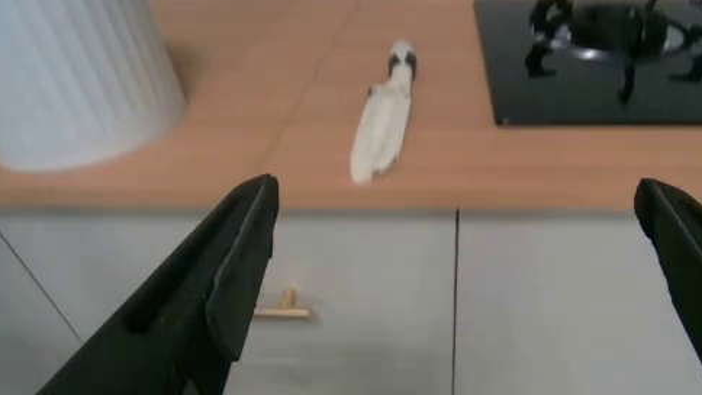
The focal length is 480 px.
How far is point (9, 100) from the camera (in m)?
0.346
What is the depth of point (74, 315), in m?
0.505
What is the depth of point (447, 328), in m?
0.513
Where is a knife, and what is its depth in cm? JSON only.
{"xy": [385, 113], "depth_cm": 40.5}
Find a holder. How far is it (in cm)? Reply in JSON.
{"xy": [58, 50], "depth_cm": 34.1}
